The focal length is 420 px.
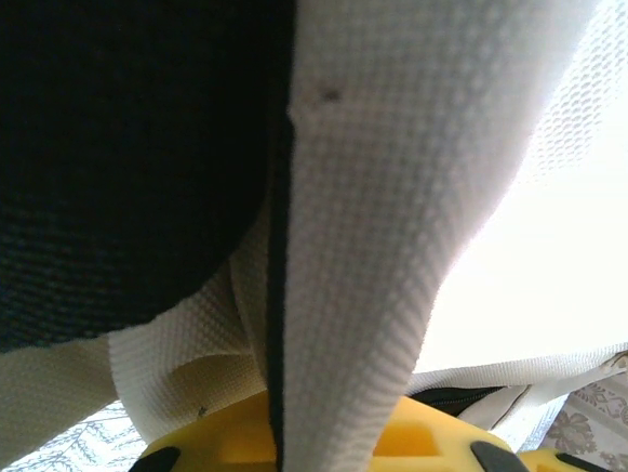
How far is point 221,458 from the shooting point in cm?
6.1

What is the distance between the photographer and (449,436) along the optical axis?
2.53 inches

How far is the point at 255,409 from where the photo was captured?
0.241ft

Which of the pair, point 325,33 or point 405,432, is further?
point 405,432

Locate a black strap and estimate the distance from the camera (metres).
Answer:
[107, 145], 0.045 metres

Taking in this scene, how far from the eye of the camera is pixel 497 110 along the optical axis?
0.143 feet

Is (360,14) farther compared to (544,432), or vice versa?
(544,432)

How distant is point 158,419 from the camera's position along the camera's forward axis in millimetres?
85

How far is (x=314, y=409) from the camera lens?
0.054 metres

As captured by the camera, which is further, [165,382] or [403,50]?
[165,382]

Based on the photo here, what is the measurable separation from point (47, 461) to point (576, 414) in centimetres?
75.1

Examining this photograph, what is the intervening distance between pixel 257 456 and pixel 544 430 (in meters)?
0.655

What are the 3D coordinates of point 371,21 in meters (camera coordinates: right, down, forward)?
(0.006, -0.021, 0.041)

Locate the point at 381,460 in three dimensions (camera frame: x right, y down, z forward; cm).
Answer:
(0.9, 3.2, 5.8)

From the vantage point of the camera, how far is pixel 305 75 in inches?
1.73

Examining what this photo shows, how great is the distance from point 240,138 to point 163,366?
4.6 cm

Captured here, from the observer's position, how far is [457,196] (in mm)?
47

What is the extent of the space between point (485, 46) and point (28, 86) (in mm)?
45
